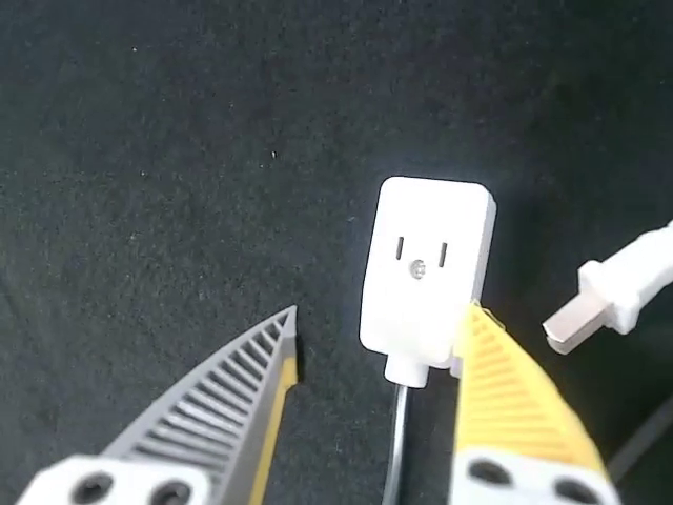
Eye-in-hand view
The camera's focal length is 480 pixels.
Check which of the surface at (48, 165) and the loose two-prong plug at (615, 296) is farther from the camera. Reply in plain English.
The surface at (48, 165) sits farther back.
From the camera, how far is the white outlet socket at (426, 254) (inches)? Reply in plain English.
Approximately 5.3 inches.
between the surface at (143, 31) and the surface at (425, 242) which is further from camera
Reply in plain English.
The surface at (143, 31) is deeper.
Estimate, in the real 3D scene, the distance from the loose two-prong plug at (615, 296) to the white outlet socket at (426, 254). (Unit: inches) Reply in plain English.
Roughly 1.9 inches.
